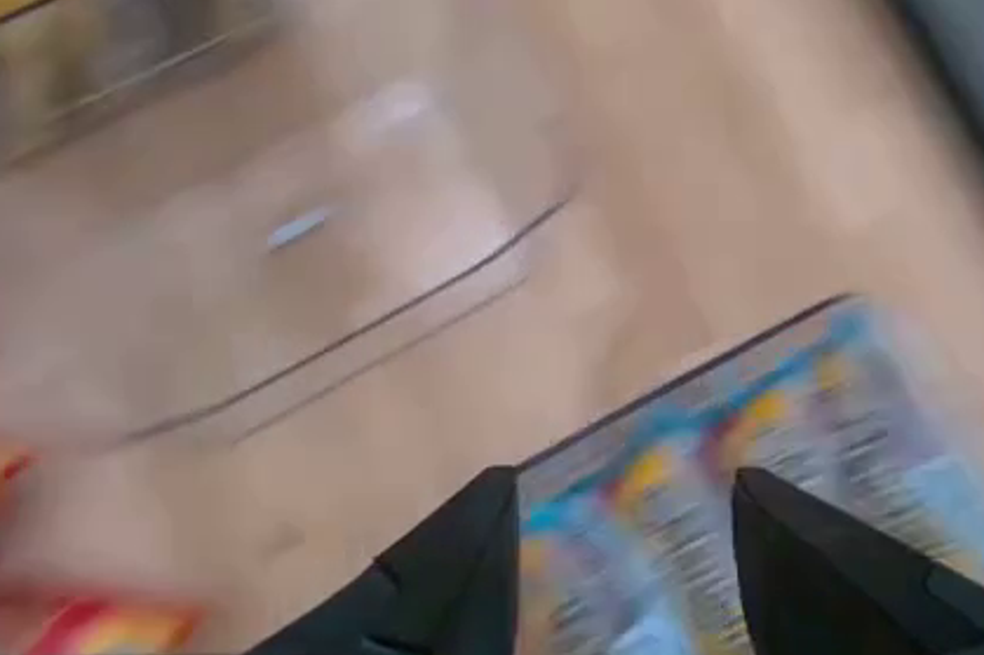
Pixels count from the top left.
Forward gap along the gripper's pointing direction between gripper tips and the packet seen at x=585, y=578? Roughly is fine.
0.24 metres
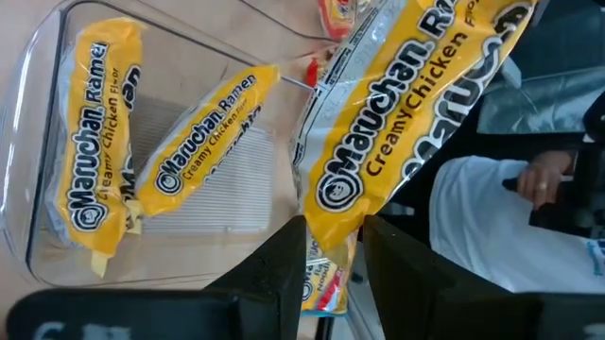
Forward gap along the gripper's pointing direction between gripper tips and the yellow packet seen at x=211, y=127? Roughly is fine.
0.10 metres
